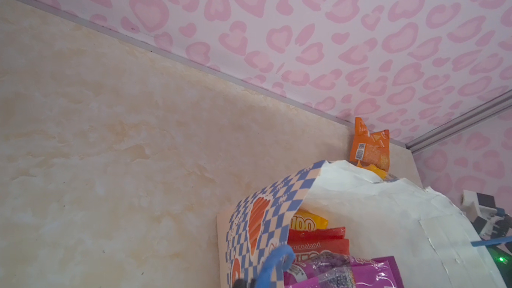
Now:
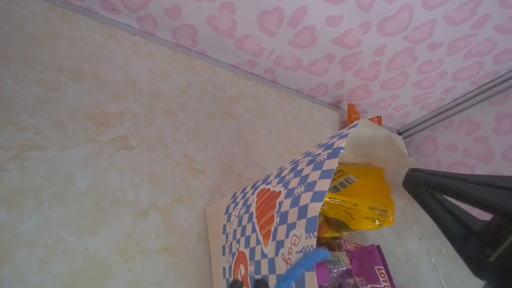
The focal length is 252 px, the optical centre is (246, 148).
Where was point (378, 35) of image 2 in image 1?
[384, 51]
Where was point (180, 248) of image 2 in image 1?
[190, 254]
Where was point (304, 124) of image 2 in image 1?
[311, 136]
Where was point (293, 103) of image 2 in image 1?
[300, 116]
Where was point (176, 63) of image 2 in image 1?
[189, 77]
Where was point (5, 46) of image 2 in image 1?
[36, 62]
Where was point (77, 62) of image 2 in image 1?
[99, 76]
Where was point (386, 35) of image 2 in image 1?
[391, 51]
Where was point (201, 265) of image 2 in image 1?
[210, 271]
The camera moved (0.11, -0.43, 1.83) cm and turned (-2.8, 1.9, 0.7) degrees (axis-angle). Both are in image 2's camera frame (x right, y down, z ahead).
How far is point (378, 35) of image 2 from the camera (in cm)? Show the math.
Same point in image 1: (384, 51)
Lens distortion: small, but non-square pixels can throw off triangulation
Depth by eye ≈ 55.9 cm
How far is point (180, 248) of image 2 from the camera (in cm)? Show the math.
Same point in image 1: (190, 254)
Lens distortion: small, but non-square pixels can throw off triangulation
Depth by eye ≈ 38.4 cm
